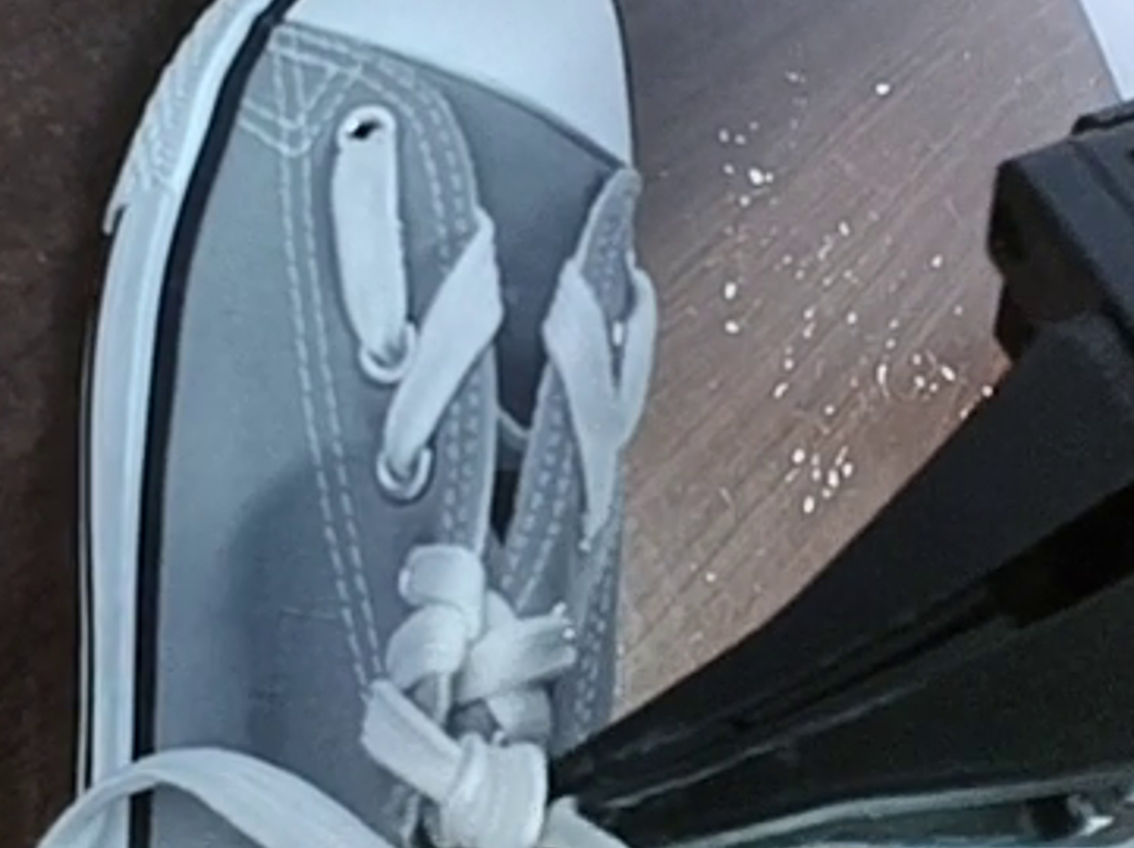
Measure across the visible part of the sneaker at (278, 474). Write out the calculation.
Real size ≈ 7.6 cm
Opposite edges: (86, 474), (620, 474)
Size in the image = 620 − 86 = 534 px
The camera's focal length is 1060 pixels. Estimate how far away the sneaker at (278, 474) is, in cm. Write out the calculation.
Depth = focal length × real size / size in the image = 1060 × 7.6 / 534 = 15.1 cm
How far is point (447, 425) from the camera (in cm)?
14.2
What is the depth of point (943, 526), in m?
0.095
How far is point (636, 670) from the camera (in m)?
0.218
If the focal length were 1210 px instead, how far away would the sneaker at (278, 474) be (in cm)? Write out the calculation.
Depth = focal length × real size / size in the image = 1210 × 7.6 / 534 = 17.2 cm
